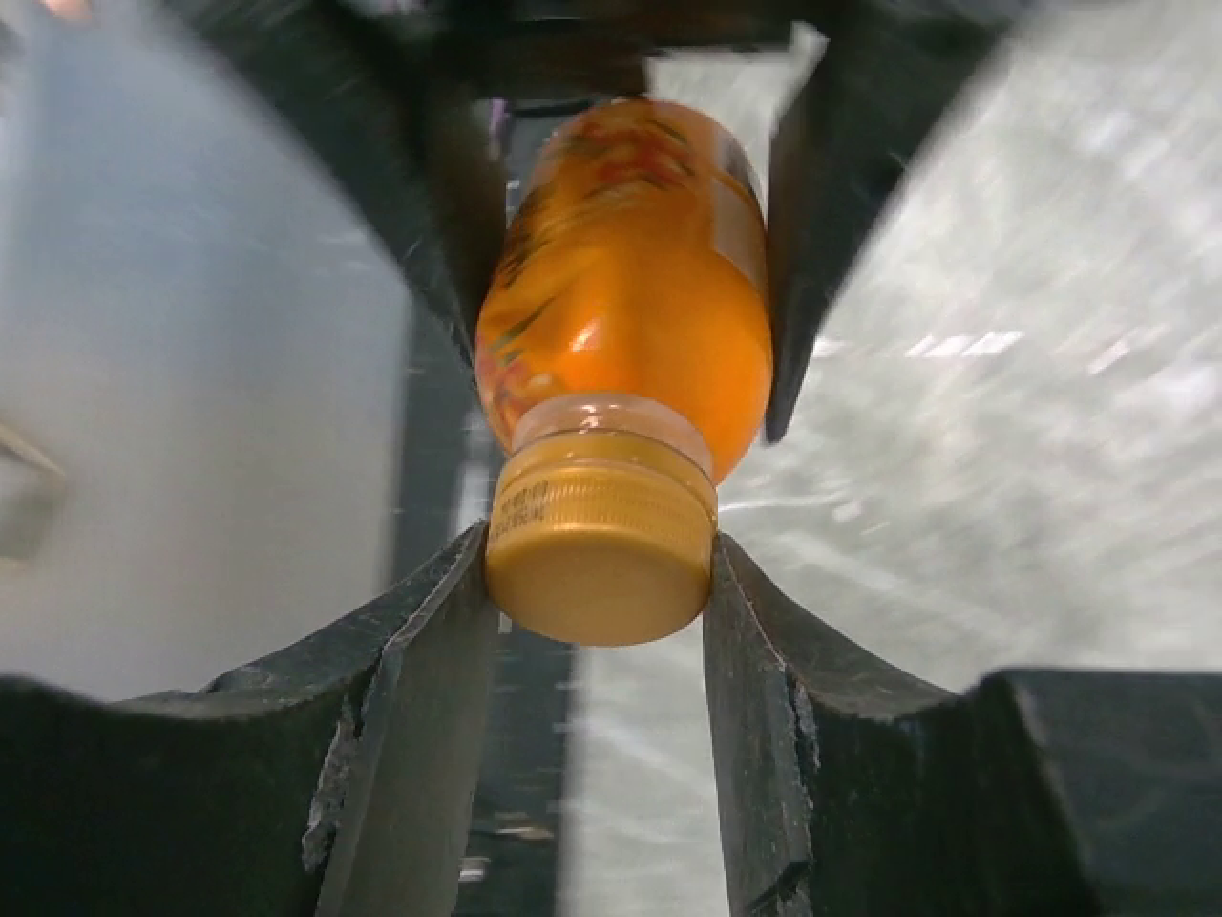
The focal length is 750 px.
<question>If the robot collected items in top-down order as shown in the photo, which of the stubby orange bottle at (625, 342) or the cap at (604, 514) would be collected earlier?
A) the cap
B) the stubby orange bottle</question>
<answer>B</answer>
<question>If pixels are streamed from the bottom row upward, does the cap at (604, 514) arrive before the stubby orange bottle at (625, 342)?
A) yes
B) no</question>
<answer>A</answer>
